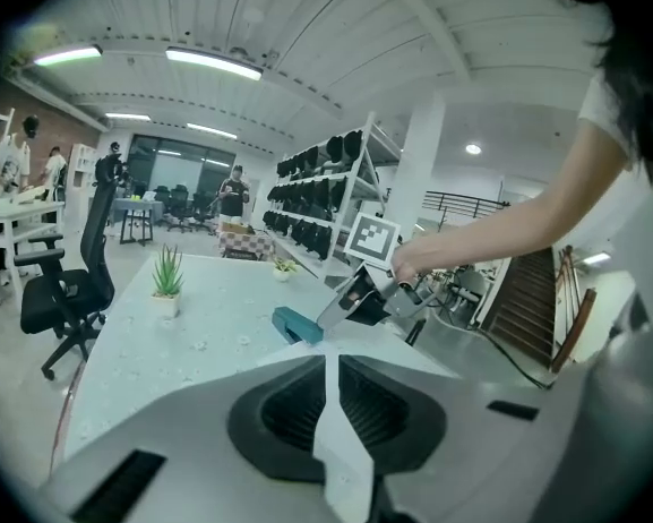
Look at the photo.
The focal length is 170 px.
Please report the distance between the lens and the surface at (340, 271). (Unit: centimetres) About 168cm.
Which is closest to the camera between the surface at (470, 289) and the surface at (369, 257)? The surface at (369, 257).
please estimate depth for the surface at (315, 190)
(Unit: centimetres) Its depth is about 152cm.
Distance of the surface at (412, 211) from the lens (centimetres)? 141cm, roughly.
